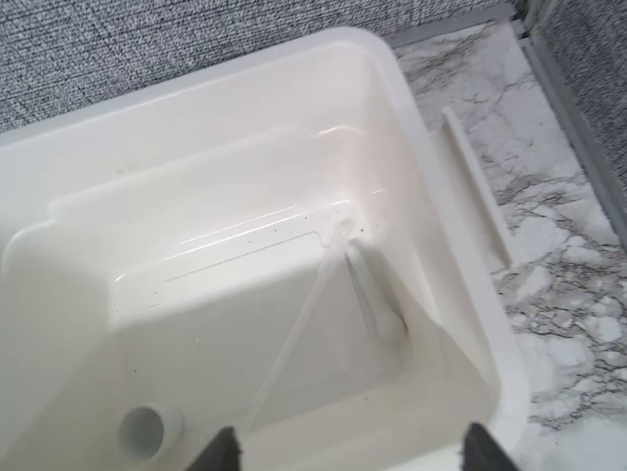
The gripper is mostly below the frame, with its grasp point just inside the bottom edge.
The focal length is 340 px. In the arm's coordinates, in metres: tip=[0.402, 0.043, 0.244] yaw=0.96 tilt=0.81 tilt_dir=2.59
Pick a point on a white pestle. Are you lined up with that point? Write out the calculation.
White pestle: pixel (372, 298)
Where the gripper would land if lowered vertically: (356, 402)
Gap right in the image ~ 0.018 m
Gap up in the image ~ 0.088 m
Image right, in the arm's axes = (cos(yaw), sin(yaw)) = (cos(0.96), sin(0.96)) = (0.574, 0.819)
Image up, in the arm's axes = (-sin(yaw), cos(yaw)) = (-0.819, 0.574)
Move = gap right * image right + gap up * image up = 0.018 * (0.574, 0.819) + 0.088 * (-0.819, 0.574) = (-0.062, 0.065) m
Target = tip + move = (0.402, 0.043) + (-0.062, 0.065) = (0.340, 0.108) m
Length of the move = sqrt((-0.062)**2 + 0.065**2) = 0.090 m
Lined up (within 0.02 m)? 0.090 >= 0.02, so no
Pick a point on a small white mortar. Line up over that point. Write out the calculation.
Small white mortar: pixel (147, 431)
Where the gripper would land if lowered vertically: (356, 402)
Gap right in the image ~ -0.174 m
Gap up in the image ~ -0.020 m
Image right, in the arm's axes = (cos(yaw), sin(yaw)) = (cos(0.96), sin(0.96)) = (0.574, 0.819)
Image up, in the arm's axes = (-sin(yaw), cos(yaw)) = (-0.819, 0.574)
Move = gap right * image right + gap up * image up = -0.174 * (0.574, 0.819) + (-0.020) * (-0.819, 0.574) = (-0.083, -0.154) m
Target = tip + move = (0.402, 0.043) + (-0.083, -0.154) = (0.319, -0.111) m
Length of the move = sqrt((-0.083)**2 + (-0.154)**2) = 0.175 m
Lined up before moving (within 0.02 m)? 0.175 >= 0.02, so no
